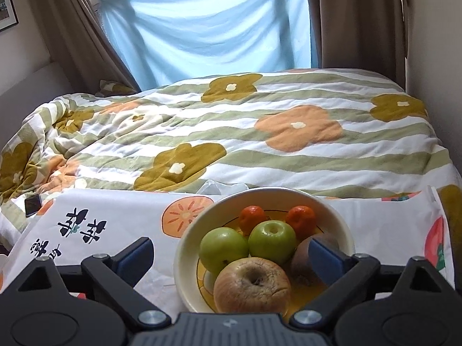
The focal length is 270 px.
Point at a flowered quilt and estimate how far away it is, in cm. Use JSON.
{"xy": [339, 133], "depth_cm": 77.9}
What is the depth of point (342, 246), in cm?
26.6
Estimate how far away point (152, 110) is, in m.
1.192
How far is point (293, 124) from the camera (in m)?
0.862
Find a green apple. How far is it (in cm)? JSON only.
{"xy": [222, 245], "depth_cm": 27.5}
